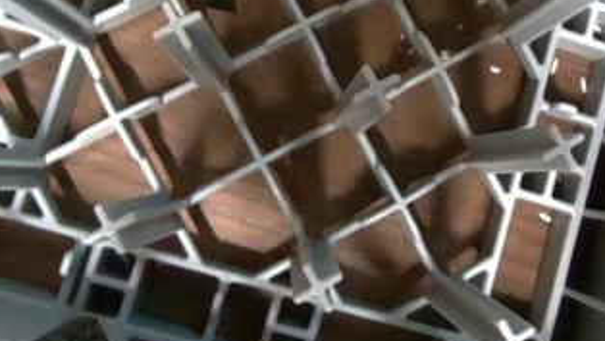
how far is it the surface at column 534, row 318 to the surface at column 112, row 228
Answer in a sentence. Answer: The vector from the surface at column 534, row 318 to the surface at column 112, row 228 has a length of 171 mm.
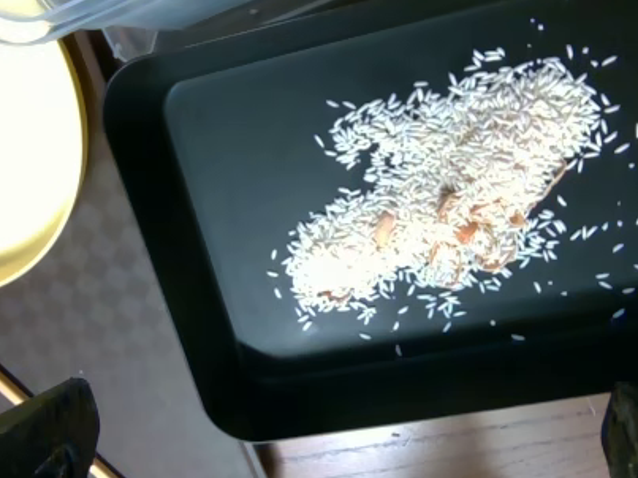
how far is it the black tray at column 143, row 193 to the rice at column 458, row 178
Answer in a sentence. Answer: The vector from the black tray at column 143, row 193 to the rice at column 458, row 178 has a length of 145 mm.
